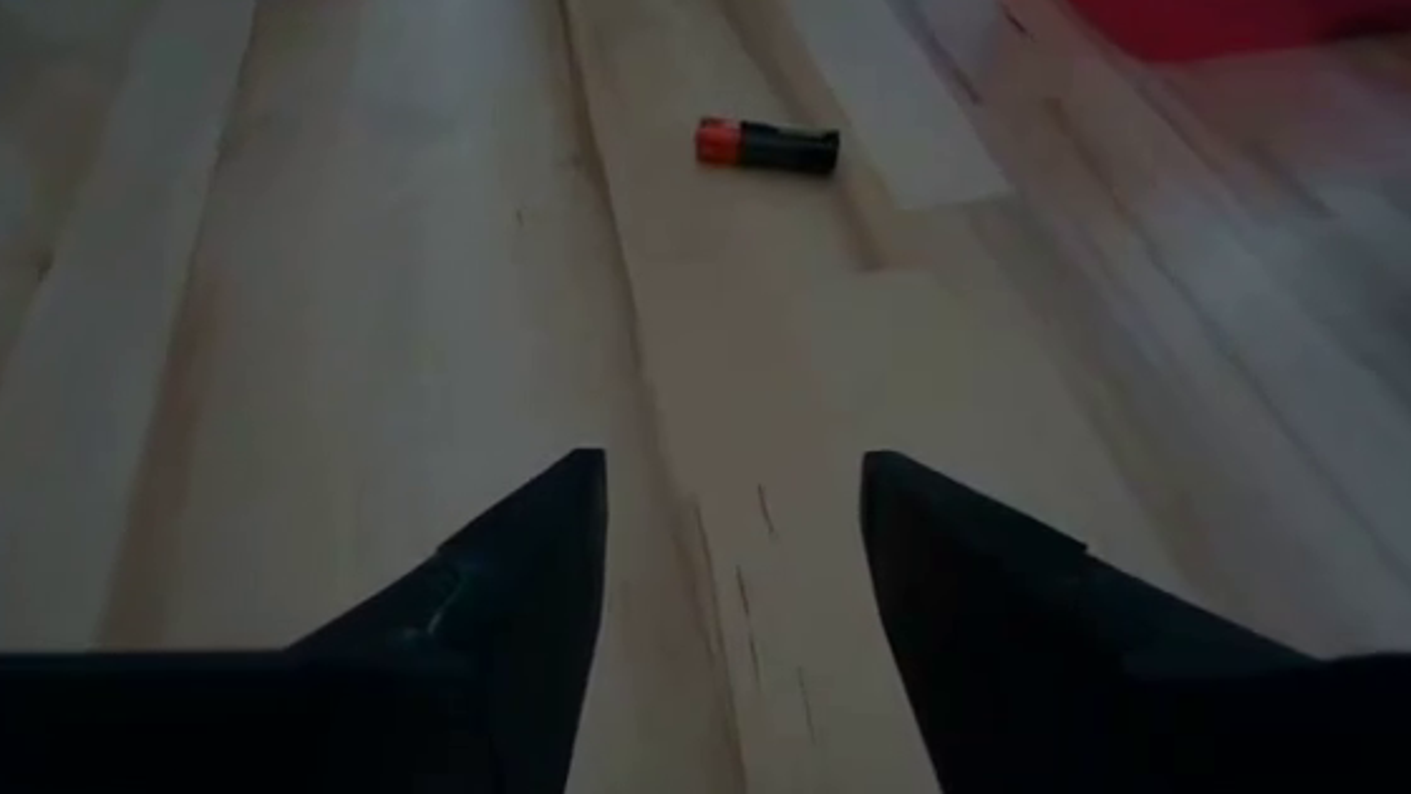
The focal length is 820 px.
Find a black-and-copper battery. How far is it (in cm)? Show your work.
Location: (736, 142)
Endpoints: (695, 139), (838, 153)
Span in the image = √((838 − 695)² + (153 − 139)²) = 144 px
Real span ≈ 4.9 cm
Depth = focal length × real span ÷ span in the image = 820 × 4.9 ÷ 144 = 27.9 cm
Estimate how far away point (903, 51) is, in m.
0.330
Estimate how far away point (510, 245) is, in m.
0.264
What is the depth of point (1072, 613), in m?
0.063
